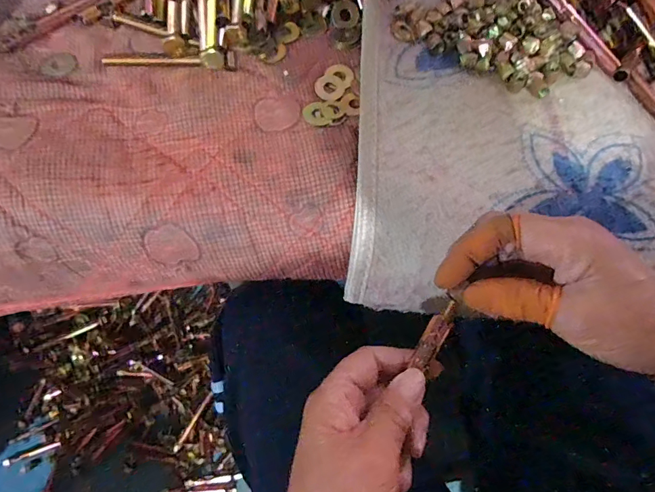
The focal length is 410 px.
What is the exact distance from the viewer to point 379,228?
0.29 metres

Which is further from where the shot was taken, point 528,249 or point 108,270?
point 108,270

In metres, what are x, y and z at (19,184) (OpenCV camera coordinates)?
(-0.213, -0.043, 0.287)

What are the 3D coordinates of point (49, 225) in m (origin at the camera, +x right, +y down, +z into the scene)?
(-0.195, -0.015, 0.291)

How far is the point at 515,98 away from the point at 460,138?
0.06 metres

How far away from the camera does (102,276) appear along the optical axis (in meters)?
0.33

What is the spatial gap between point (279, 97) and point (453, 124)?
138 mm

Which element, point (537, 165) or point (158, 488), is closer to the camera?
point (537, 165)

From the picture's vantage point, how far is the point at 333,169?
29.6cm

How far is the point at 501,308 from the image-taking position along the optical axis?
0.727 ft

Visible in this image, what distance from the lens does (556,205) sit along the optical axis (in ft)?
0.95

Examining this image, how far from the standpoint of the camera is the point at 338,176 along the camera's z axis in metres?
0.29

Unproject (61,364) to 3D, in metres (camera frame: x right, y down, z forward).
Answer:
(-0.415, 0.185, 0.654)

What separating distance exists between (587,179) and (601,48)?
12.5 cm

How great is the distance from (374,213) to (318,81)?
0.13 metres

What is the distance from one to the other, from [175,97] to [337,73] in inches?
5.17

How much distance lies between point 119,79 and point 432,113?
0.808 feet

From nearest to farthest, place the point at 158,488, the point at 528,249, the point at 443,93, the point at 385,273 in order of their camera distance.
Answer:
the point at 528,249 → the point at 385,273 → the point at 443,93 → the point at 158,488

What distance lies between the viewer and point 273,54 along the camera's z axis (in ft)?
1.14

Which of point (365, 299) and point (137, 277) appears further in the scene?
point (137, 277)

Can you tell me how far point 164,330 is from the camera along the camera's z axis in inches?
27.96

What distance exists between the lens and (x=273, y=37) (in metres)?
0.35

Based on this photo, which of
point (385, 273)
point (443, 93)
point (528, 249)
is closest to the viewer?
point (528, 249)
